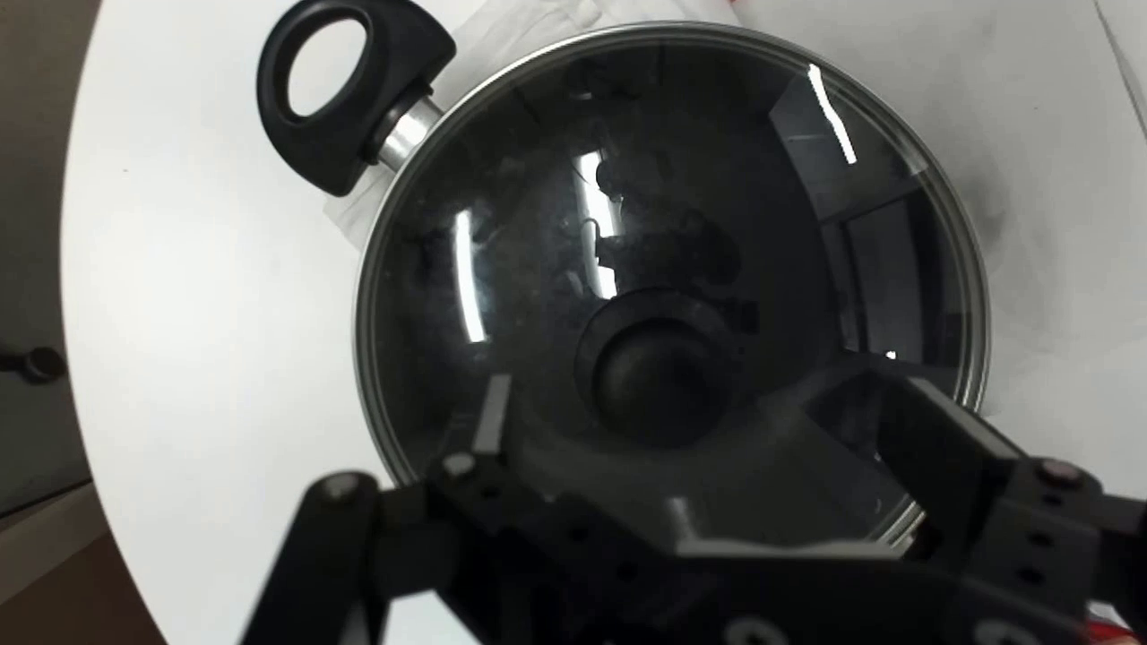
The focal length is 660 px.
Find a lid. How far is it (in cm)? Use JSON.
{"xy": [639, 332], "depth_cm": 21.3}
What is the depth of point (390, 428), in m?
0.29
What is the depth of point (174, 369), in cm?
40.4
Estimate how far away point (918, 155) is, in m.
0.23
